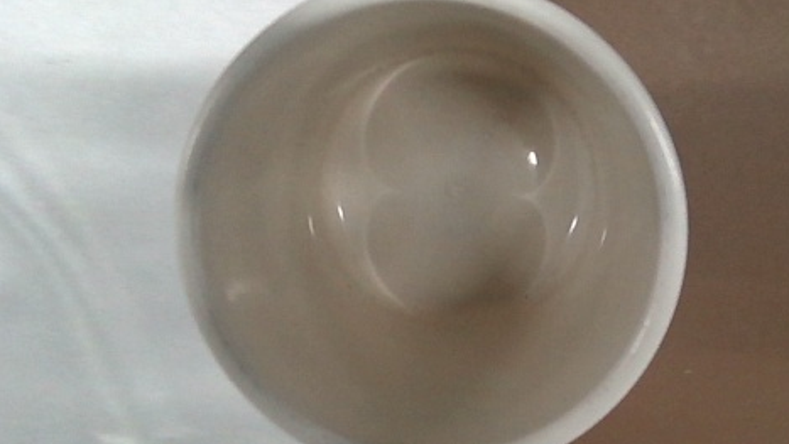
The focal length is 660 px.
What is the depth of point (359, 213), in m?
0.190
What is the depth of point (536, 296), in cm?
19.1
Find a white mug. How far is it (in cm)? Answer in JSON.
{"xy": [435, 211], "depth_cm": 19.2}
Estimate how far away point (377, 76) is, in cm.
17.7
